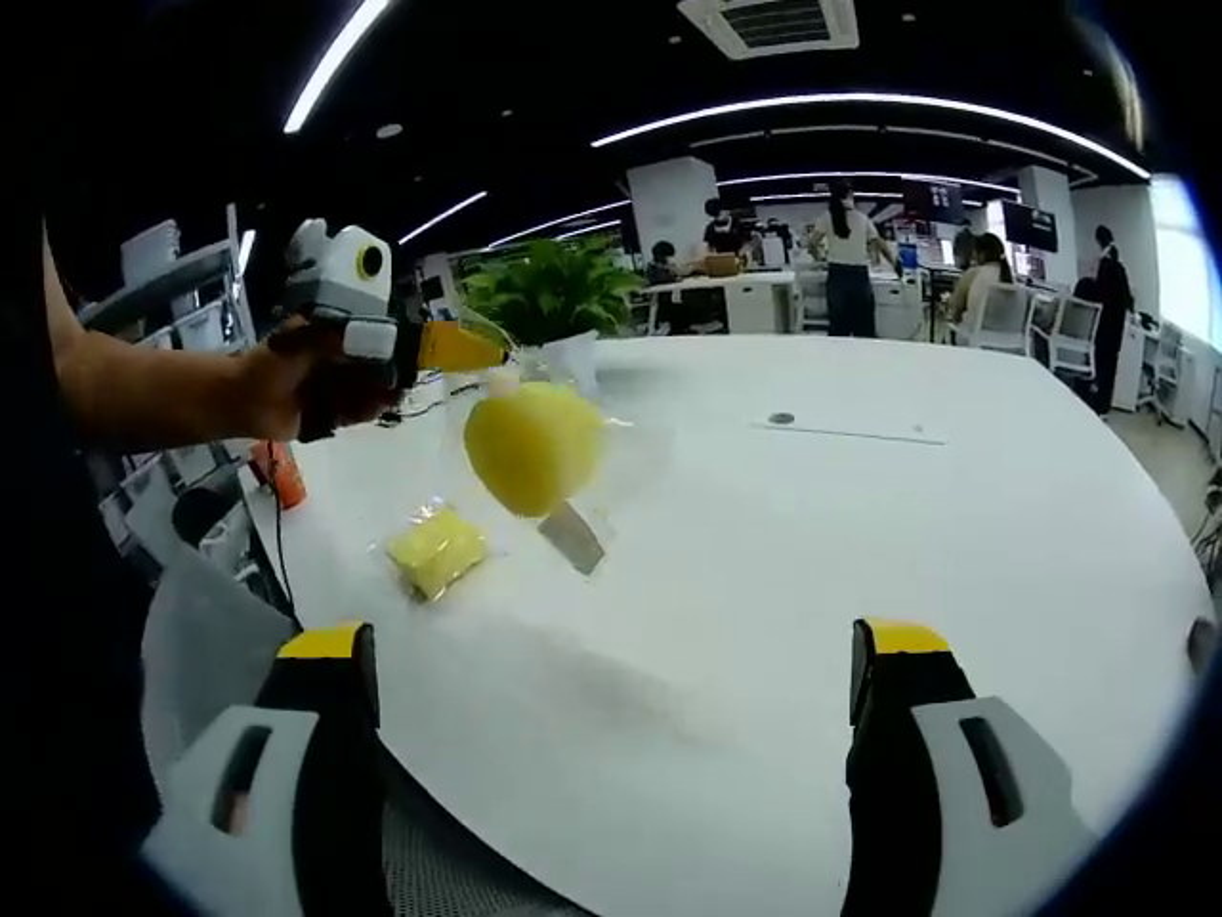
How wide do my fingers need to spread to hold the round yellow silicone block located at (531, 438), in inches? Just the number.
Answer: 2.9
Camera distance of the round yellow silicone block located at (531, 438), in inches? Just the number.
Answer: 8.2
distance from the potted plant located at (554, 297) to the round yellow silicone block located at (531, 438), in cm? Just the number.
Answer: 54.9
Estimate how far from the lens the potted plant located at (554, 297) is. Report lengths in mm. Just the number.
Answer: 682
